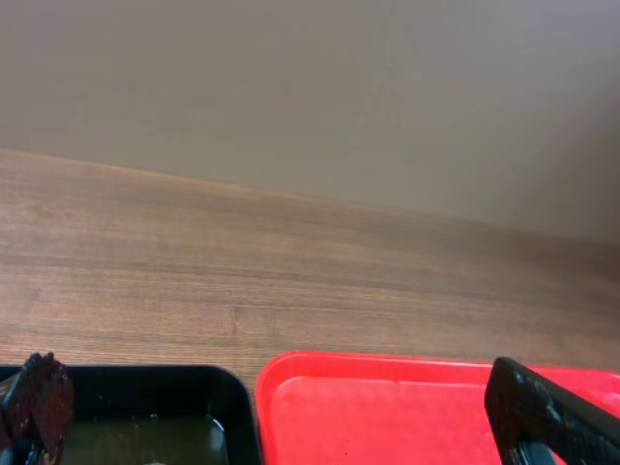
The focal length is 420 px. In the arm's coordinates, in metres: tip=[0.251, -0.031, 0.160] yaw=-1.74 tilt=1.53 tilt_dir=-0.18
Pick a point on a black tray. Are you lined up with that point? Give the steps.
Black tray: at (158, 413)
Going straight down, the gripper lands: below the image
Offset right in the image ~ -0.035 m
Offset up in the image ~ 0.112 m
Image right, in the arm's axes = (cos(yaw), sin(yaw)) = (cos(-1.74), sin(-1.74)) = (-0.168, -0.986)
Image up, in the arm's axes = (-sin(yaw), cos(yaw)) = (0.986, -0.168)
Move = offset right * image right + offset up * image up = -0.035 * (-0.168, -0.986) + 0.112 * (0.986, -0.168) = (0.116, 0.016) m
Goal = tip + move = (0.251, -0.031) + (0.116, 0.016) = (0.367, -0.015) m
Length of the move = sqrt(0.116**2 + 0.016**2) = 0.117 m
Lined up (within 0.02 m)? 0.117 >= 0.02, so no
